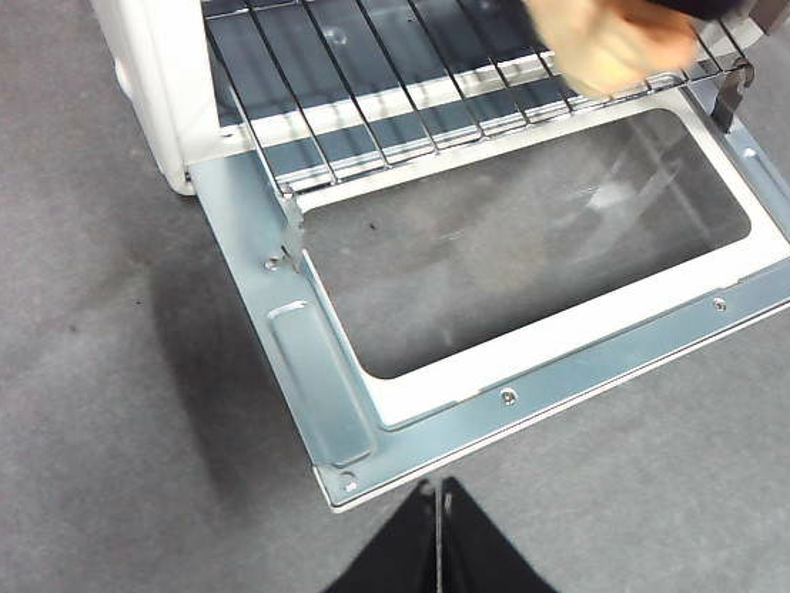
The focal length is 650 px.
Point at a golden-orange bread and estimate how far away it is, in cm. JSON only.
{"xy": [608, 43], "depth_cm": 24.0}
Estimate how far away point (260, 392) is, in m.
0.29
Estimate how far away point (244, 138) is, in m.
0.28
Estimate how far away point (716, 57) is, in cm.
40.0
